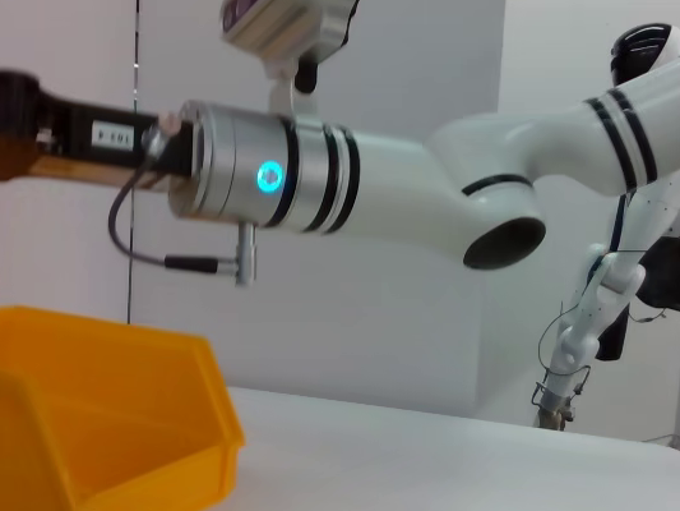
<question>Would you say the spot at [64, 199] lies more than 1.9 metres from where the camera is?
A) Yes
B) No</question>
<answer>B) No</answer>
